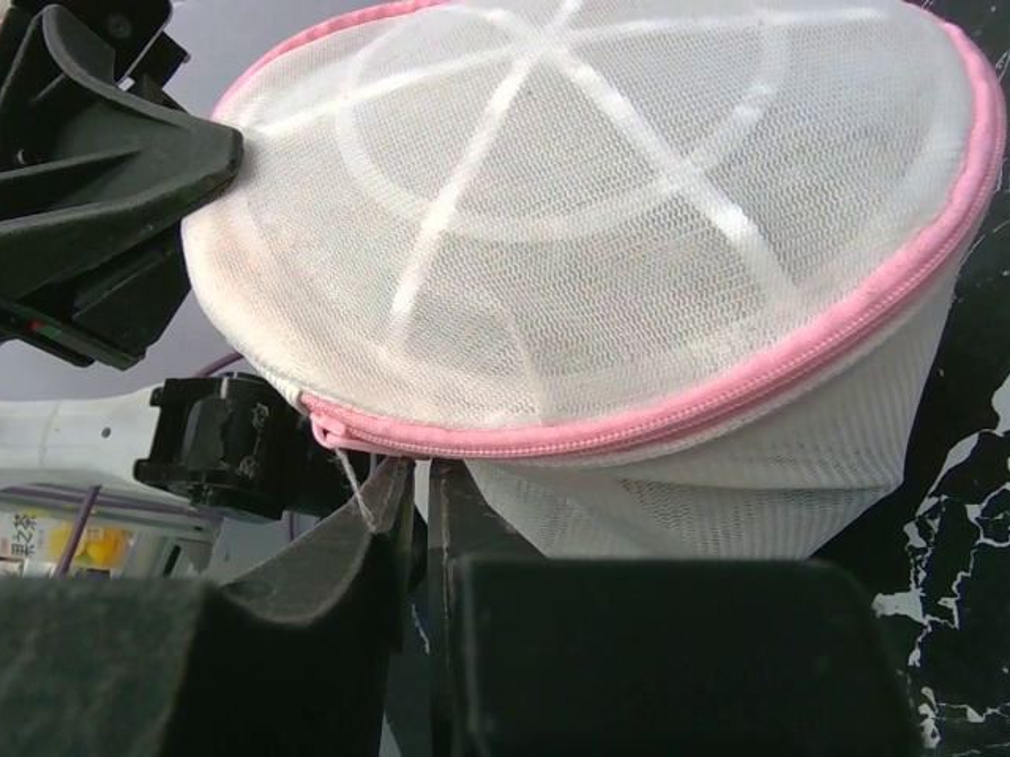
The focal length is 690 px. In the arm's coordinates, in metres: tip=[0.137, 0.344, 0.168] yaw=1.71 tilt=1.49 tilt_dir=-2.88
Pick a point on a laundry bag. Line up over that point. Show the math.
Laundry bag: at (579, 243)
Spot straight below the gripper: (805, 575)
Gap right in the image ≈ 0.058 m (measured parallel to the ground, though from here the point appears left of the landing spot)
Gap up in the image ≈ 0.017 m
Image right, in the arm's axes = (cos(yaw), sin(yaw)) = (cos(1.71), sin(1.71)) = (-0.139, 0.990)
Image up, in the arm's axes = (-sin(yaw), cos(yaw)) = (-0.990, -0.139)
Move = gap right × image right + gap up × image up = 0.058 × (-0.139, 0.990) + 0.017 × (-0.990, -0.139) = (-0.025, 0.055) m
Target = tip + move = (0.137, 0.344) + (-0.025, 0.055) = (0.112, 0.399) m
Distance to move = √((-0.025)² + 0.055²) = 0.060 m
Lined up before the move (within 0.02 m)? 0.060 ≥ 0.02, so no
